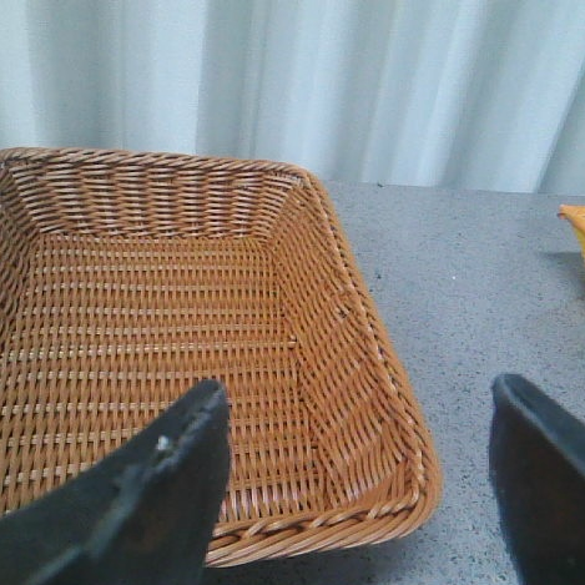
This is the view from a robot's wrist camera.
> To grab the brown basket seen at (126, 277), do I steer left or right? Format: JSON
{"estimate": "left"}
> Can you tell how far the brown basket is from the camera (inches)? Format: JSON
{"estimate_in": 16.9}
